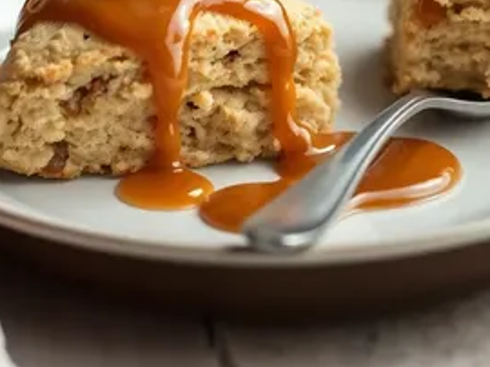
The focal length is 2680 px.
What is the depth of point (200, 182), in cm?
59.8
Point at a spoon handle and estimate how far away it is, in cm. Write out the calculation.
Pixel: (327, 184)
Edges: (256, 249), (423, 93)
Span in pixels = sqrt((423 - 256)**2 + (249 - 93)**2) = 229 px
Physical span ~ 4.8 cm
Depth = focal length * physical span / span in pixels = 2680 * 4.8 / 229 = 56.2 cm
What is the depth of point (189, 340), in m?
0.579
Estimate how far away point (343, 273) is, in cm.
55.9
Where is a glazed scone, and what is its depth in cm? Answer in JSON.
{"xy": [113, 99], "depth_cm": 59.8}
